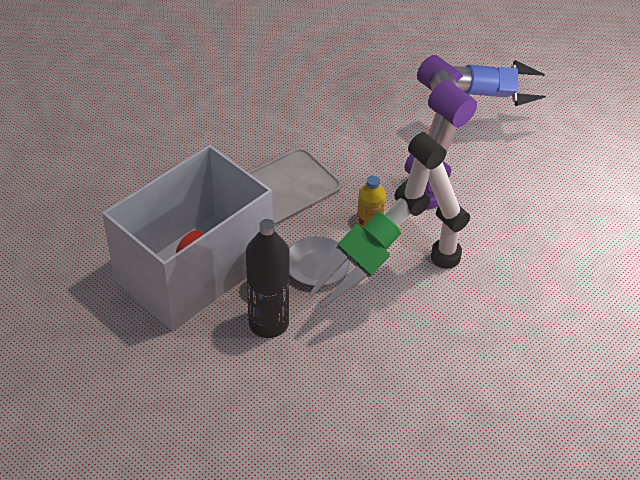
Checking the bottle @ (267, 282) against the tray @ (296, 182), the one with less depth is the bottle.
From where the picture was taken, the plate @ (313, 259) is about 8.0 feet away.
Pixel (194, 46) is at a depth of 9.7 feet.
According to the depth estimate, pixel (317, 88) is 9.3 feet from the camera.
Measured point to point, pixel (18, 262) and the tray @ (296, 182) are 2.2 feet apart.
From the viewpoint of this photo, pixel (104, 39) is 9.7 feet away.
